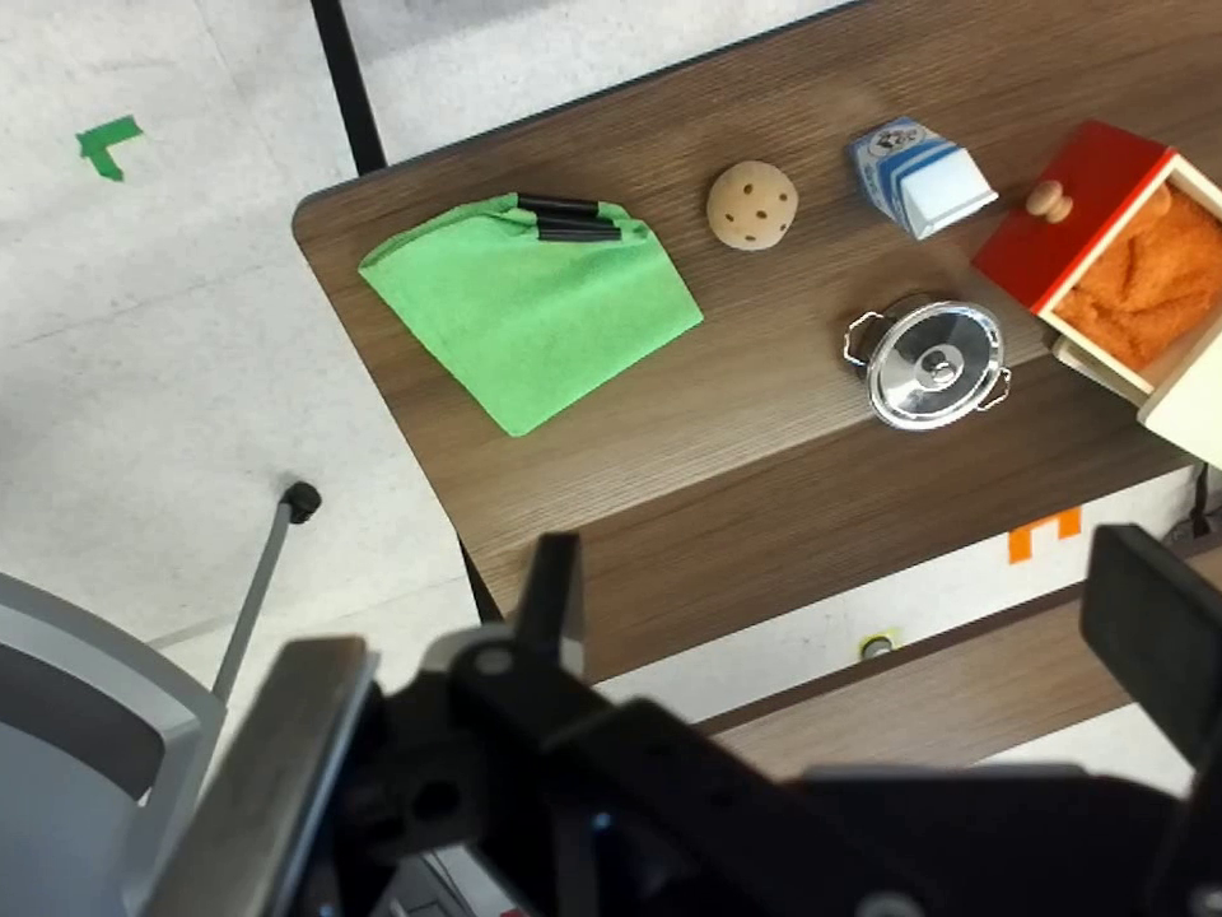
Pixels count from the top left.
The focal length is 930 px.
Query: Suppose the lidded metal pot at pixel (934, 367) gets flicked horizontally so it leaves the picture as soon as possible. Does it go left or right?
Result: Right.
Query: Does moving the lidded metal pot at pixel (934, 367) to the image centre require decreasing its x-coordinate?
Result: Yes.
